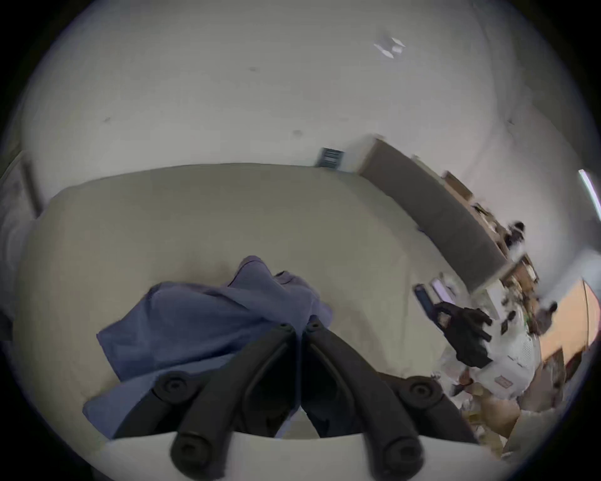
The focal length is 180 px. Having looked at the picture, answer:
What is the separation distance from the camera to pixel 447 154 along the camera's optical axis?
178.2 cm

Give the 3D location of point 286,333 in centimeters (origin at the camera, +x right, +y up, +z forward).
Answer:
(-0.7, -4.9, 8.6)

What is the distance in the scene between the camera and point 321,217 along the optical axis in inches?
26.62

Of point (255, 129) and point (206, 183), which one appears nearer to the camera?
point (206, 183)

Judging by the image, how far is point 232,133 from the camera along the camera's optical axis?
0.707m

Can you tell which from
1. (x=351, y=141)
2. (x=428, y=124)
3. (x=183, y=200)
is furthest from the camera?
(x=428, y=124)

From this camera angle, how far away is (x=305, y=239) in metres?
0.566

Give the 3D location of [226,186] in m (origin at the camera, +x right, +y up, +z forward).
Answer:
(-0.287, 0.213, 0.627)

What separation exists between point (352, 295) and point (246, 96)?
2.957 ft

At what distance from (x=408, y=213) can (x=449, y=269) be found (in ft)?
1.352

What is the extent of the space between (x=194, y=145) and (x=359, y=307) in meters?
0.933

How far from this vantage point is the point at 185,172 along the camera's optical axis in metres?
0.613

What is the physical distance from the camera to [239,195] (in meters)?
0.610

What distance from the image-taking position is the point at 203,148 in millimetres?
687

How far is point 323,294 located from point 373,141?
114.4 cm

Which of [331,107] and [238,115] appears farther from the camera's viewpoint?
[331,107]

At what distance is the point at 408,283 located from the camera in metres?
0.594

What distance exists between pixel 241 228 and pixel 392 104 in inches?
52.21

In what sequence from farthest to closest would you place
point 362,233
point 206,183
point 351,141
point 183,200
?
point 351,141 → point 362,233 → point 206,183 → point 183,200

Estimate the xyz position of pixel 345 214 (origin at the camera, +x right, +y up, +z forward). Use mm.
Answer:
(192, 118, 752)

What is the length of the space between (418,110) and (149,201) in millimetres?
1888

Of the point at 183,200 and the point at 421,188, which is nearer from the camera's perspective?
the point at 183,200

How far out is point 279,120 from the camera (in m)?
0.765
